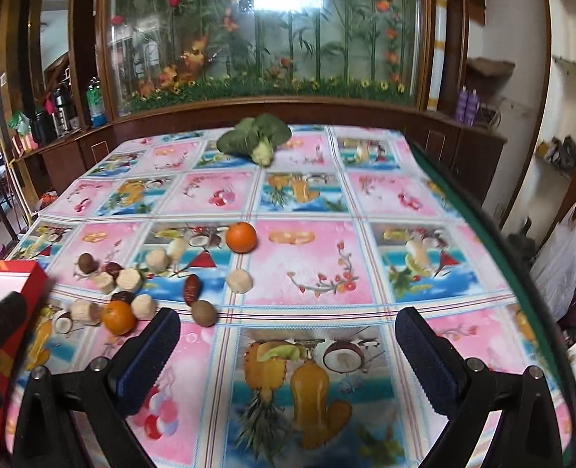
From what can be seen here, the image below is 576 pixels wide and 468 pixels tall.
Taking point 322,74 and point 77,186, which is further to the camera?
point 322,74

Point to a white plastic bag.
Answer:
[564, 251]

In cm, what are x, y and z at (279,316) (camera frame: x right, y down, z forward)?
(-0.8, 7.2, 21.5)

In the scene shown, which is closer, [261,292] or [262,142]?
[261,292]

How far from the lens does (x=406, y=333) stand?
9.3 cm

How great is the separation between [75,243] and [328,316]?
0.366 m

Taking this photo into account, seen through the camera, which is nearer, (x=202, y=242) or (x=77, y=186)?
(x=202, y=242)

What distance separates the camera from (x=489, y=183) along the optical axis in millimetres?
1255

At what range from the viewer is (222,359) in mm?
180

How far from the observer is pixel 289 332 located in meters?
0.202

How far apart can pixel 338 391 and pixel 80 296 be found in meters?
0.285

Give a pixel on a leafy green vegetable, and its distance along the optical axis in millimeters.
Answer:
(255,139), 432 millimeters

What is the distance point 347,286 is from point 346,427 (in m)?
0.134

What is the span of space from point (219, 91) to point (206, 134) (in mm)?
815

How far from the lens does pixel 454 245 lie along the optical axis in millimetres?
286

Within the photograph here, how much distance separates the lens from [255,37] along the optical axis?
1003 millimetres

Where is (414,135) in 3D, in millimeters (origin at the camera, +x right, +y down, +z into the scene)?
(705, -551, 1224)

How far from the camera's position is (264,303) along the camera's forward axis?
226 millimetres

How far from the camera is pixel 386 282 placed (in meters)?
0.244
